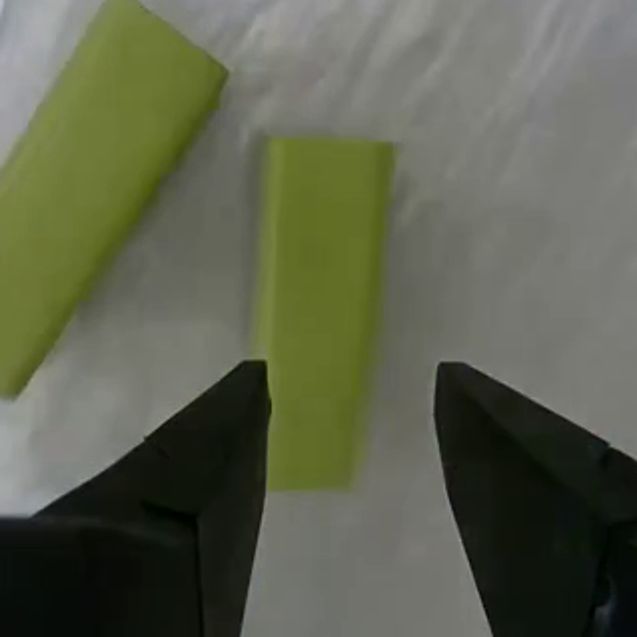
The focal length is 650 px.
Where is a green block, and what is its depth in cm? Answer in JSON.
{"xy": [132, 98], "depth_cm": 11.2}
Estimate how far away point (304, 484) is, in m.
0.14
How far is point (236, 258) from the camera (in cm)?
14.0
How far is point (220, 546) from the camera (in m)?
0.07
